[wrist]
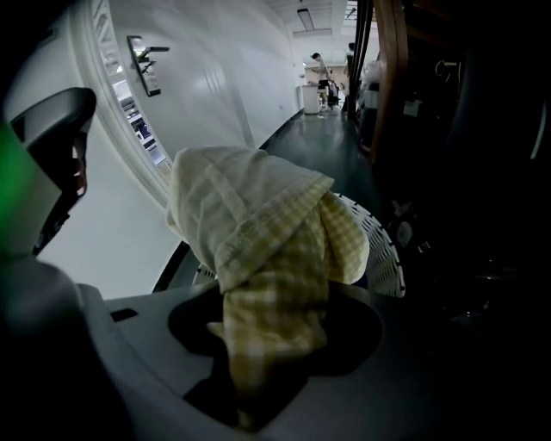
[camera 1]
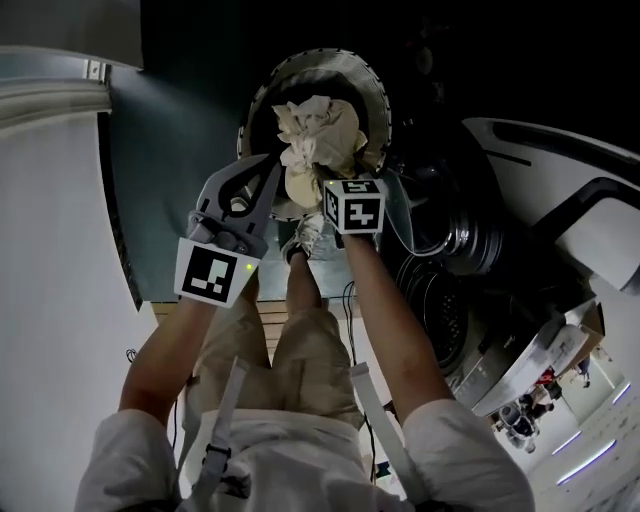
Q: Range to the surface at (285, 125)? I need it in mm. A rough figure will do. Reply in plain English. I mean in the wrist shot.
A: Looks like 2135 mm.
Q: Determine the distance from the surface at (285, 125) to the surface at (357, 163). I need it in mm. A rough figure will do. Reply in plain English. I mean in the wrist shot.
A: Looks like 1751 mm.
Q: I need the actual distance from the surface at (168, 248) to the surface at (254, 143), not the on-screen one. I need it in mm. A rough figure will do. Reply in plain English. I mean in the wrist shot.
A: Just about 1265 mm.
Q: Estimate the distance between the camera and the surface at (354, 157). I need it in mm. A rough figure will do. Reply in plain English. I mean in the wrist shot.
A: Looks like 1099 mm.
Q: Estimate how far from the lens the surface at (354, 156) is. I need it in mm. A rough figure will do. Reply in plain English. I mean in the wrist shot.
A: I'd estimate 1110 mm.
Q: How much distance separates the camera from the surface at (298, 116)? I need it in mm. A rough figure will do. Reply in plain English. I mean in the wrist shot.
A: About 2666 mm.
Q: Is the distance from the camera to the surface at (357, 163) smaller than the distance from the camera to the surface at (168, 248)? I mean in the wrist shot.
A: no
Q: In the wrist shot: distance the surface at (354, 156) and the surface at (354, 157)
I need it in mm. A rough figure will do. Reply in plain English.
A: Roughly 21 mm in a straight line.
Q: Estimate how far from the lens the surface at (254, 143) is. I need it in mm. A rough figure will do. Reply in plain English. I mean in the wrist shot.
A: About 1296 mm.
